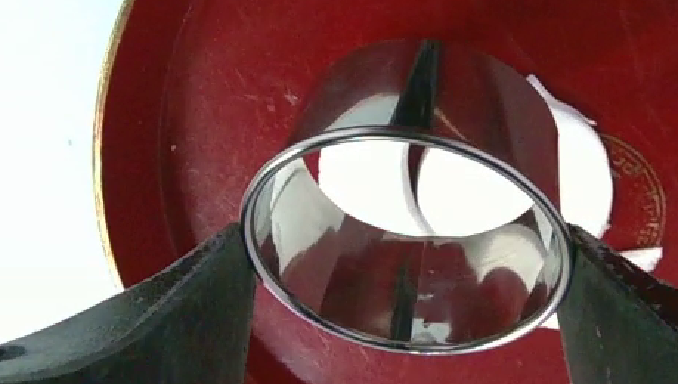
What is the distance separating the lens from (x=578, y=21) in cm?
18.3

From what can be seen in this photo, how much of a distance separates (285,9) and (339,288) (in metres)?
0.090

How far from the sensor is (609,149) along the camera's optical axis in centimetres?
20.0

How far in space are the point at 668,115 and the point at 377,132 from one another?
5.08 inches

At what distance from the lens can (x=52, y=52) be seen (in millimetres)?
217

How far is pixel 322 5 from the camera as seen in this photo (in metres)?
0.194

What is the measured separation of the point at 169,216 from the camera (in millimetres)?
237

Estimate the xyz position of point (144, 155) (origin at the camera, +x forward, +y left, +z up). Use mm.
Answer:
(221, 64, 12)

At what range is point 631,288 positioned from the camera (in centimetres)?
10.0

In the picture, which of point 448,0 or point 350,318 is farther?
point 448,0

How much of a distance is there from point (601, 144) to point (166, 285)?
0.150 metres

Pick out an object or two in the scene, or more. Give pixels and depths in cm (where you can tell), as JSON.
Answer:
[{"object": "shiny metal ring cutter", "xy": [401, 302]}, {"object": "dough", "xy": [461, 194], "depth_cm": 21.4}]

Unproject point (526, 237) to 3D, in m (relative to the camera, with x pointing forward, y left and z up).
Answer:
(0.155, -0.047, -0.011)

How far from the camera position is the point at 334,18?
19.5 centimetres

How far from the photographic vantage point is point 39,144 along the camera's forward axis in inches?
9.24

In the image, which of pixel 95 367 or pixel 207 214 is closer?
pixel 95 367

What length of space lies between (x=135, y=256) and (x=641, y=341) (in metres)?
0.181

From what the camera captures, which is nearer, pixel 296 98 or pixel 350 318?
pixel 350 318
